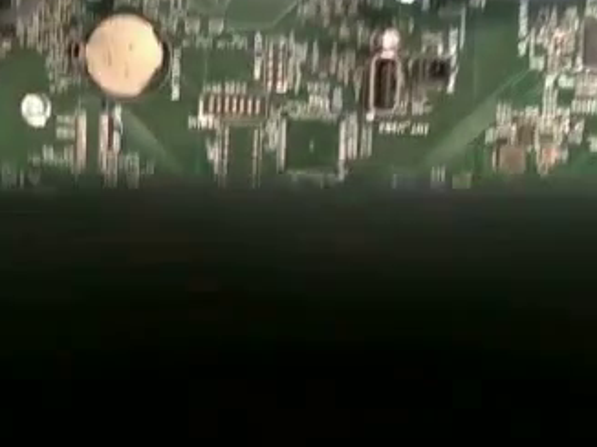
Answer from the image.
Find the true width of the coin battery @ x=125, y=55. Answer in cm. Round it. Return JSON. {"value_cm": 2}
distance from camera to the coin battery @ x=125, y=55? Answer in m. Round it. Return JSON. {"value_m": 0.18}
